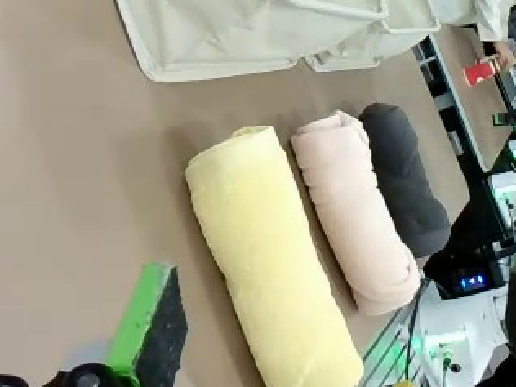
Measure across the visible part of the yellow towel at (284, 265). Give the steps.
Physical size ≈ 7.5 cm
Opposite edges: (226, 287), (318, 253)
Apparent size = √((318 − 226)² + (287 − 253)²) = 98 px
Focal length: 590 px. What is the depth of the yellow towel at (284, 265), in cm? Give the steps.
Distance = focal length × physical size ÷ apparent size = 590 × 7.5 ÷ 98 = 45.2 cm
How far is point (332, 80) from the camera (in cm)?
80.7
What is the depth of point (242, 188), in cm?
42.8
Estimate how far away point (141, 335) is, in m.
0.114
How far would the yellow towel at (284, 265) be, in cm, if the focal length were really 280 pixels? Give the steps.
Distance = focal length × physical size ÷ apparent size = 280 × 7.5 ÷ 98 = 21.4 cm
